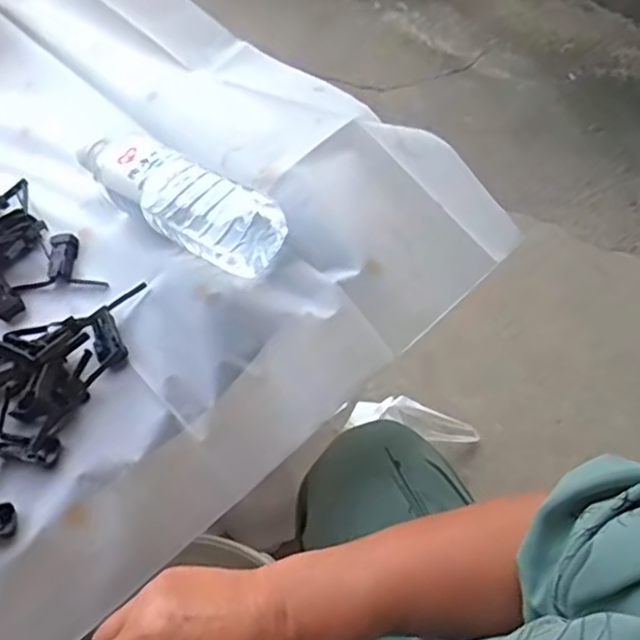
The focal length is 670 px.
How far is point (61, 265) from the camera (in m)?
0.565
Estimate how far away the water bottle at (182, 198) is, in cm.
55.7
